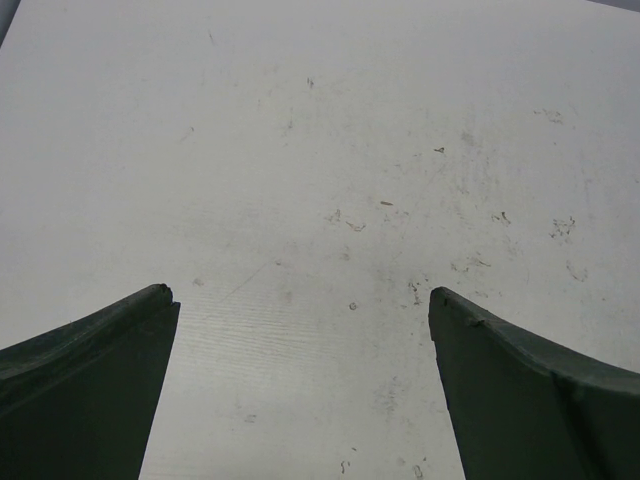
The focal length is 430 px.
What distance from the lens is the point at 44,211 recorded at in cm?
36.9

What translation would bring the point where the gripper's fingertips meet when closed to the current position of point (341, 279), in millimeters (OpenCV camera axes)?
(26, 17, 244)

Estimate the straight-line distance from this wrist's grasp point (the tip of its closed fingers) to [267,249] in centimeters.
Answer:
24.5

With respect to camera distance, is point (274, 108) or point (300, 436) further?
point (274, 108)

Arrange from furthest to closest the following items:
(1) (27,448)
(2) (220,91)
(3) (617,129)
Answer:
(3) (617,129)
(2) (220,91)
(1) (27,448)

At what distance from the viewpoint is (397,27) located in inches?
20.10

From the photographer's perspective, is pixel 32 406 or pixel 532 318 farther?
pixel 532 318

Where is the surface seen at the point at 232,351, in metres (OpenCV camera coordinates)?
(-0.073, 0.092, 0.356)

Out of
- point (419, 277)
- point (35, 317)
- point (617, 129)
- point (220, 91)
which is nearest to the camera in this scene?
point (35, 317)

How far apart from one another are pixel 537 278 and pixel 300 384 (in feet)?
0.838

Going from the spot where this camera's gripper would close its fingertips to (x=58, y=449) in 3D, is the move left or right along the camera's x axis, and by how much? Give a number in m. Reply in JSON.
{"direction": "left", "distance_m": 0.044}

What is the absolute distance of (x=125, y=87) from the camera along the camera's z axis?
1.387 ft

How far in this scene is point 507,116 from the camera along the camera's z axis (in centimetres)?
49.3

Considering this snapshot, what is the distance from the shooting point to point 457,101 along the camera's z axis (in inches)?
19.17

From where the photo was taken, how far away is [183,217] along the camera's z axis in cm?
38.8

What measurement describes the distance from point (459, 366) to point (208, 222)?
0.311m

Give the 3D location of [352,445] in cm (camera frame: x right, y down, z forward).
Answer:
(2.6, 16.6, 34.7)

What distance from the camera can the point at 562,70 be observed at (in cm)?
53.3

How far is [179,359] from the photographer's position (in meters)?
0.347

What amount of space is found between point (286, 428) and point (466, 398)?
265mm

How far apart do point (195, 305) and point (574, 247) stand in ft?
1.251

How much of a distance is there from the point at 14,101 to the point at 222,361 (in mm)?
312

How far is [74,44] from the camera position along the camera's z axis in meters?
0.430

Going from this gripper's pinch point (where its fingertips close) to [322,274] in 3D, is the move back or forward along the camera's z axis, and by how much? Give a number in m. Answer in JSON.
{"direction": "forward", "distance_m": 0.243}

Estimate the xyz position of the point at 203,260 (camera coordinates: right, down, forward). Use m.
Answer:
(-0.102, 0.018, 0.378)

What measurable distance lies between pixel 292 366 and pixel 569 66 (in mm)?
495
